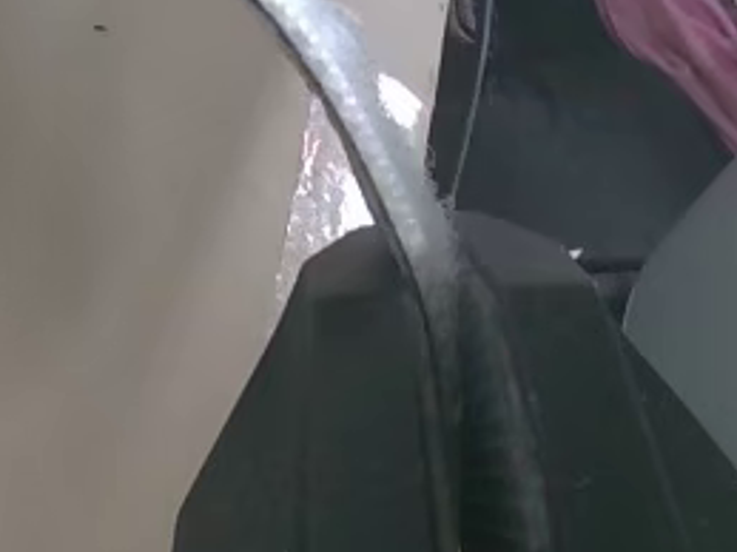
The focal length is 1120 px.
The spot at (112, 55) — depth (metres)? Answer: 0.203
What's the distance from my viewpoint to the spot at (92, 322) (metres)? Answer: 0.174
What is the depth value of the spot at (234, 294) (metres)? Answer: 0.198
Distance between the spot at (169, 177) and the spot at (234, 294) please
Give it in metres. Answer: 0.024
The spot at (169, 177) is how far from the camera (metres)? Answer: 0.200
Compute the depth of the spot at (29, 394) in camera coordinates. Give it in metres. Answer: 0.162
